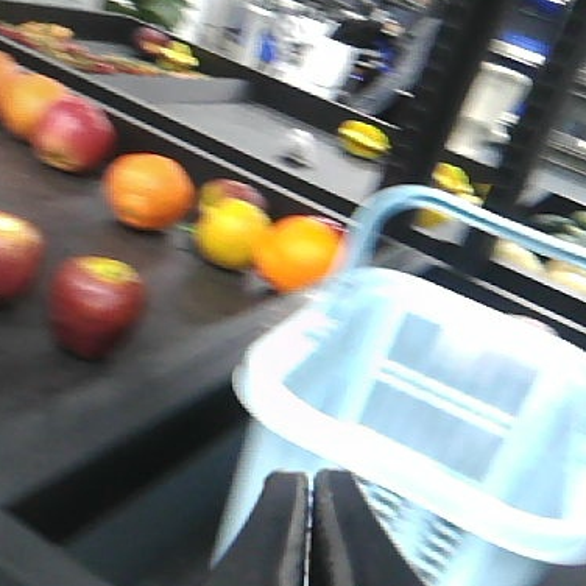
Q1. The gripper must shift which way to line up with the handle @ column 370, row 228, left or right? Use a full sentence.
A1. To center on the handle @ column 370, row 228, the arm must translate right.

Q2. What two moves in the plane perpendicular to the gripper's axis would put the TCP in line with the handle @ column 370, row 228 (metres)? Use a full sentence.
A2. In the end effector's frame, pointing the fingers straight at the handle @ column 370, row 228 calls for a shift of 0.043 metres to the right and 0.045 metres down.

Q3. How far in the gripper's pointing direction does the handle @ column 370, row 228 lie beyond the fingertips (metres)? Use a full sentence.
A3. Ignoring sideways offset, the handle @ column 370, row 228 is ahead of the fingertips along the approach axis by 0.395 metres.

